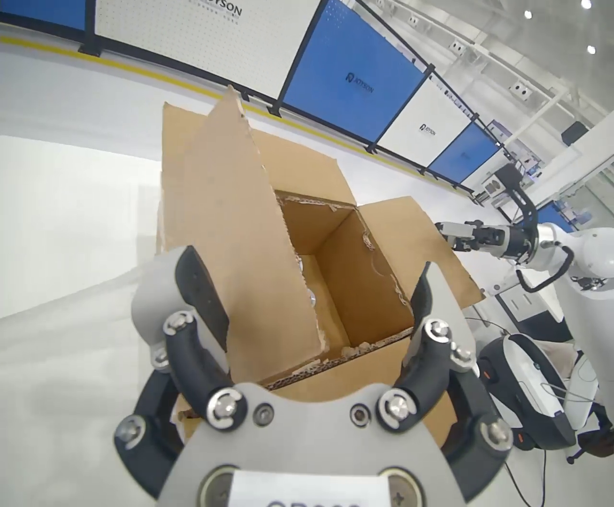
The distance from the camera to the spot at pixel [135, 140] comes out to 1.24 metres.
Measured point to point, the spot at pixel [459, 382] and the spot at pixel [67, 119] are 1.83 metres apart.
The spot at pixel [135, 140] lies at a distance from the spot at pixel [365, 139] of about 2.58 metres.
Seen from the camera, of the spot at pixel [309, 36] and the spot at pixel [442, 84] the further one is the spot at pixel [442, 84].
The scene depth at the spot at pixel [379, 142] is 3.08 metres.
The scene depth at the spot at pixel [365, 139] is 2.99 metres.
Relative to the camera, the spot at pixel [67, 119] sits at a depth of 1.08 metres.
